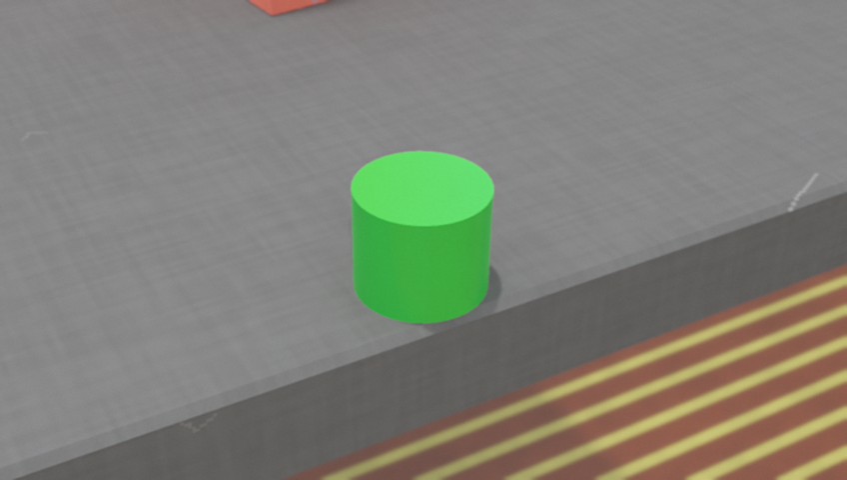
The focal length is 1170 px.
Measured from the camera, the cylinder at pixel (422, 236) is 0.244 m away.
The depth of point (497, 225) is 0.290 m.
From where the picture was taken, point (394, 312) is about 0.257 m away.
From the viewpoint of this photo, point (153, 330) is 0.254 m away.
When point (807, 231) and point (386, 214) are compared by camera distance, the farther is point (807, 231).
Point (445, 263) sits 0.249 m from the camera.
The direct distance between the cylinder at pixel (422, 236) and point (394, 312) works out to 0.022 m.
